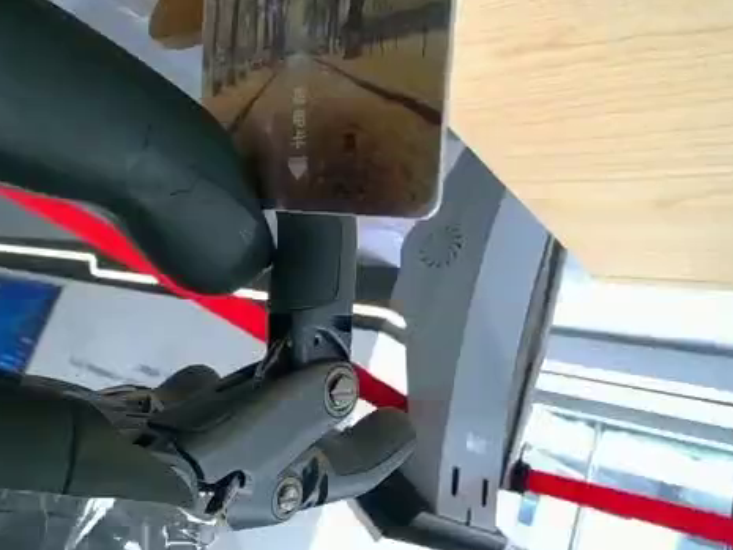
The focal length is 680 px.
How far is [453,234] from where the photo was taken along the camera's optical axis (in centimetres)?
136.3

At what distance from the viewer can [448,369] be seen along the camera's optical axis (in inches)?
48.95

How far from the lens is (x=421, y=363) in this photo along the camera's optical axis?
1275mm

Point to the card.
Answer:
[331,37]

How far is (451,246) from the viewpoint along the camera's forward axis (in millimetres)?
1354

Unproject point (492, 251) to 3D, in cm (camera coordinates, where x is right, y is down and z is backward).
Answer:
(23.4, -4.6, -132.5)

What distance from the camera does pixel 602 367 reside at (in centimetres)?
350.2

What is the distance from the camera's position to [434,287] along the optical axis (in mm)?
1333

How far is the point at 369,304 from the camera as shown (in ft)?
11.227

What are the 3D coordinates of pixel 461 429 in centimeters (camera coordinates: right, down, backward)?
(16.2, 27.2, -123.7)

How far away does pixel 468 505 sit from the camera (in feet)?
4.059
